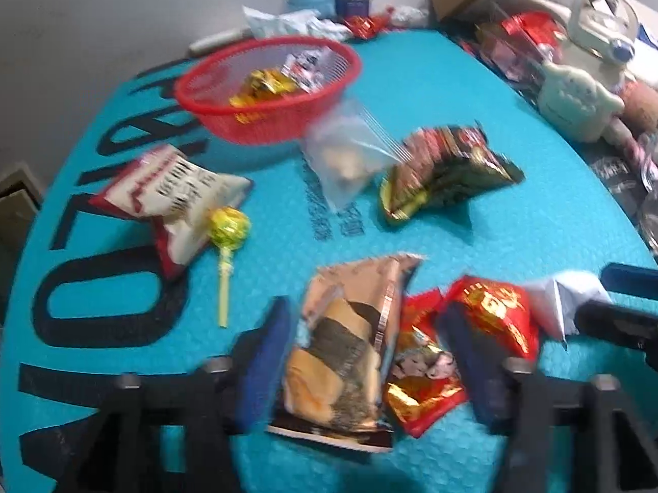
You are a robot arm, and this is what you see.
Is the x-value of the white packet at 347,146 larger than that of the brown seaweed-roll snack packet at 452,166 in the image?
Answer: no
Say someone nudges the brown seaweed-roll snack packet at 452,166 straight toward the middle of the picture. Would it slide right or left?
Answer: left
